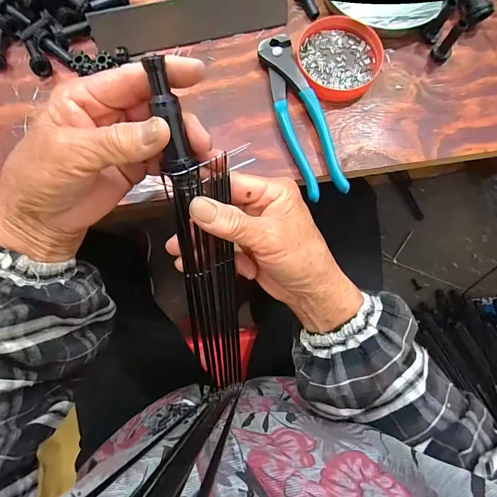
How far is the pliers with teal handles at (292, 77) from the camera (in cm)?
30.6
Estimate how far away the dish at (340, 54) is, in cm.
32.3
